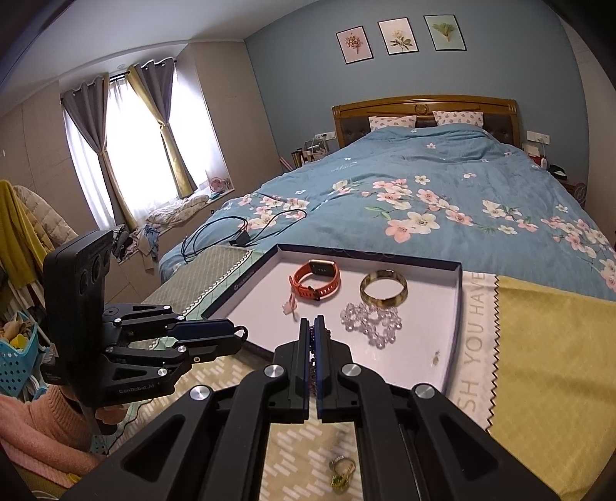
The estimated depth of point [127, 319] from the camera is 0.167 metres.
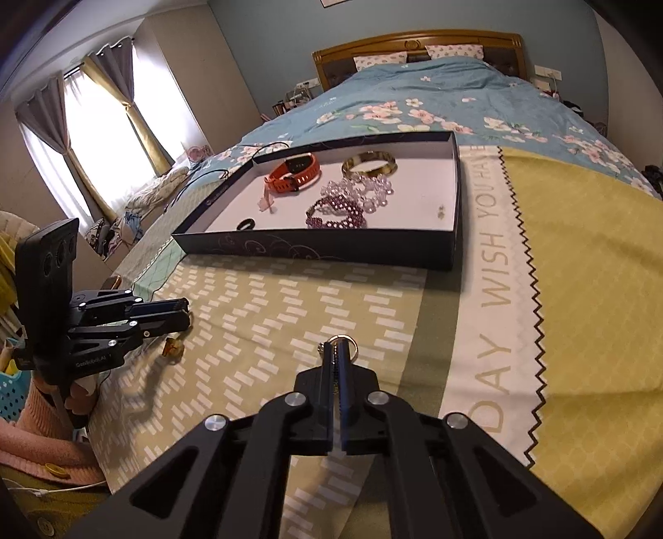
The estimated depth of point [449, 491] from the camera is 0.047 metres.
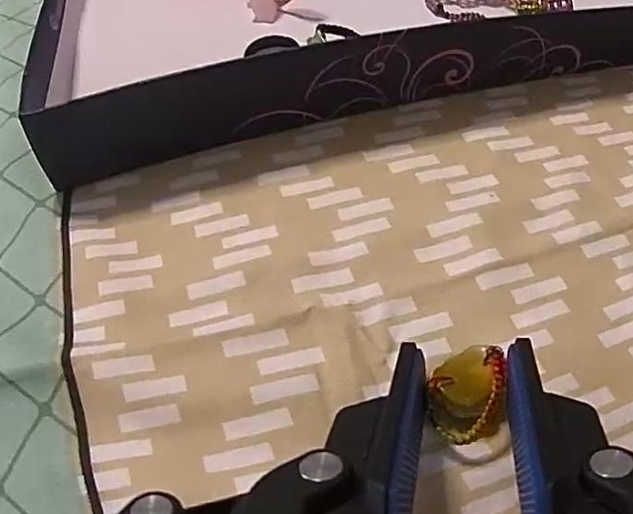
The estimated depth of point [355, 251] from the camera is 0.154 metres.
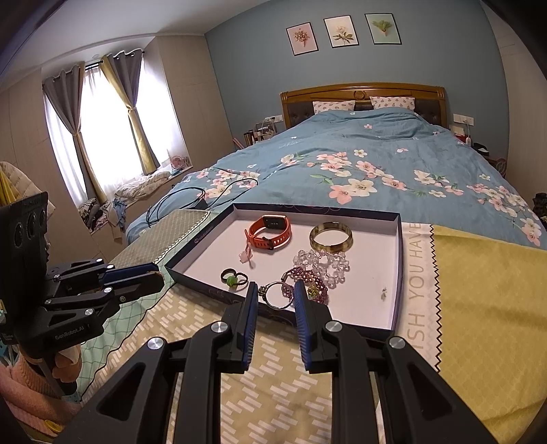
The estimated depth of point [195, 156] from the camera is 2.353 metres.
